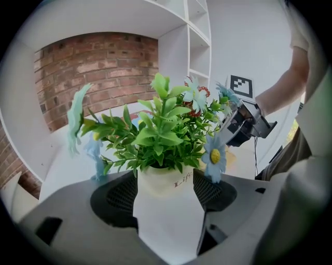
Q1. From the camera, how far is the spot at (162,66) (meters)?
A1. 0.404 meters.

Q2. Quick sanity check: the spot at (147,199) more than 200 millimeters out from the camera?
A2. No.

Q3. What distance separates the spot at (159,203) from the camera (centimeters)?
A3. 11.3 centimeters.

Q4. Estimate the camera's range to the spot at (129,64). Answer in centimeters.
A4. 37.4 centimeters.

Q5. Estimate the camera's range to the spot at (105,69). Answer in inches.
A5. 11.9 inches.

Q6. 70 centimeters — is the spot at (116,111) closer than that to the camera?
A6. Yes.

